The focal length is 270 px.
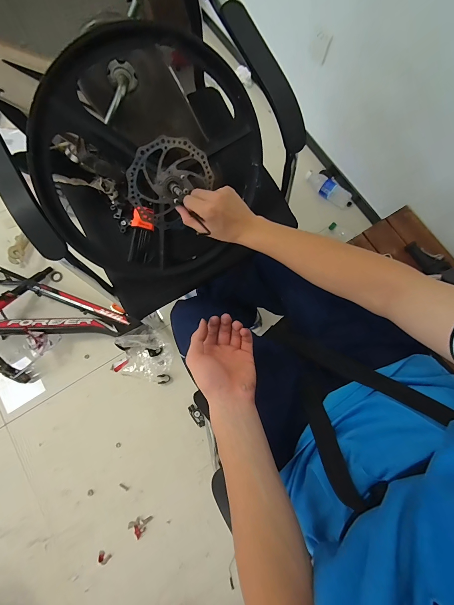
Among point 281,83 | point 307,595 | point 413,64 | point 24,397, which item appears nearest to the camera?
point 307,595

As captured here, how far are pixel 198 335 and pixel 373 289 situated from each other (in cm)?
23.3

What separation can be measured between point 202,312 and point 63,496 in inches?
34.01

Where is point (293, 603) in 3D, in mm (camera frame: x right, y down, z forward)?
(63, 284, 259)

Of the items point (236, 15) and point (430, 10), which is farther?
point (430, 10)

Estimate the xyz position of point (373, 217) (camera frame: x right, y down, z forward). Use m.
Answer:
(0.579, -0.334, 1.086)

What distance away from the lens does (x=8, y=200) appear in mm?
454

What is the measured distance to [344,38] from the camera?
81.1 cm

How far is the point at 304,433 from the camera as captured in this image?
1.418ft

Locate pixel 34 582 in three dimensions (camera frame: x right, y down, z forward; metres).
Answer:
(-0.610, 0.887, 0.869)

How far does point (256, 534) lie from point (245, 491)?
0.039 metres

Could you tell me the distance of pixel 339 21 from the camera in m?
0.799

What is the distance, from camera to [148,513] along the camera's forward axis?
92.1 centimetres

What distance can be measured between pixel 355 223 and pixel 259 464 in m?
1.083

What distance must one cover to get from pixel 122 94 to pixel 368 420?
63.7 centimetres

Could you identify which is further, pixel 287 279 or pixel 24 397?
pixel 24 397

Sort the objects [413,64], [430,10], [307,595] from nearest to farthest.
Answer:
[307,595], [430,10], [413,64]

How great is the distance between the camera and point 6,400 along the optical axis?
1005 mm

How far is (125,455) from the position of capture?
96.3 cm

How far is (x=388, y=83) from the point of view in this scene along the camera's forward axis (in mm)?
736

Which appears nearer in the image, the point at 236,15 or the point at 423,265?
the point at 236,15

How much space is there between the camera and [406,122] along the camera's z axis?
73.2 centimetres

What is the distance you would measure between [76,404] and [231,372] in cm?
91.2
